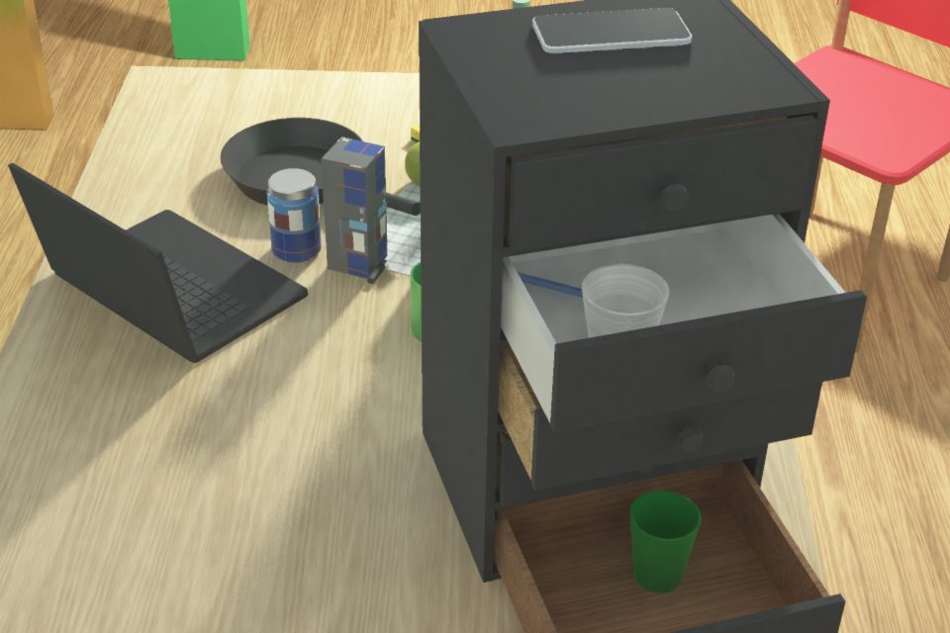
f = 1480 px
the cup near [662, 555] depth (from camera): 1.66 m
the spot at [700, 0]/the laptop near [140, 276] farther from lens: the laptop near [140, 276]
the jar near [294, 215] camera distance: 2.20 m
